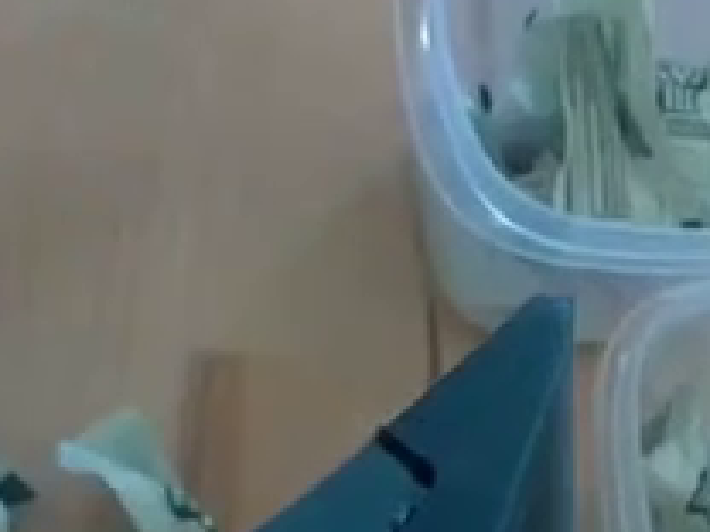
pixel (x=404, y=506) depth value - 6.7 cm
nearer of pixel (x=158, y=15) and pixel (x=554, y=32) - pixel (x=554, y=32)
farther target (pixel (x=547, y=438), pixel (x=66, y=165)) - pixel (x=66, y=165)
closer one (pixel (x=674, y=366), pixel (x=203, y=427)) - pixel (x=674, y=366)
